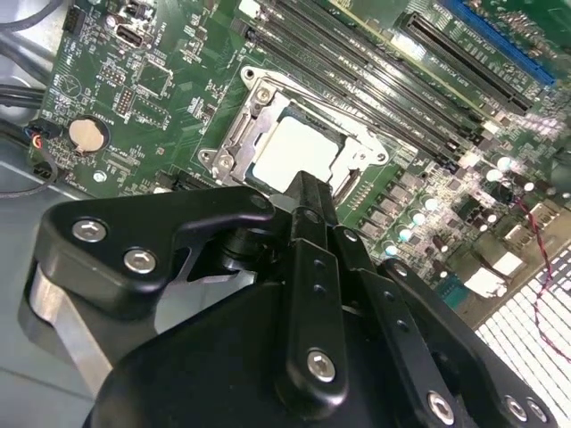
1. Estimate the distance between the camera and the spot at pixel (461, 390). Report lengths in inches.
3.5in
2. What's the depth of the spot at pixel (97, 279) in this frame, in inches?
2.6in
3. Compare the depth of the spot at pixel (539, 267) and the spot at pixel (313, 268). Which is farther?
The spot at pixel (539, 267)
